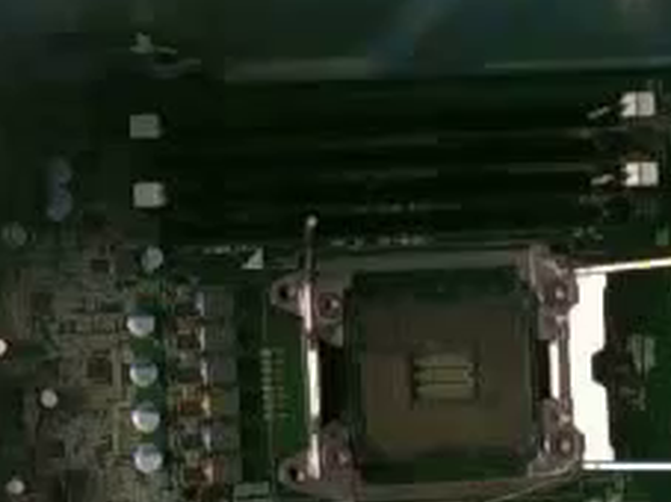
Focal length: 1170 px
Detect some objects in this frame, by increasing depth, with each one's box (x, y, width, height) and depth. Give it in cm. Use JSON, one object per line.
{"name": "black RAM slot", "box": [171, 162, 450, 45], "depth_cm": 35.5}
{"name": "black RAM slot", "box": [157, 148, 476, 44], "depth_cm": 35.6}
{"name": "black RAM slot", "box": [171, 183, 441, 41], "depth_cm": 35.8}
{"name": "CPU socket", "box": [272, 248, 310, 254], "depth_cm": 35.9}

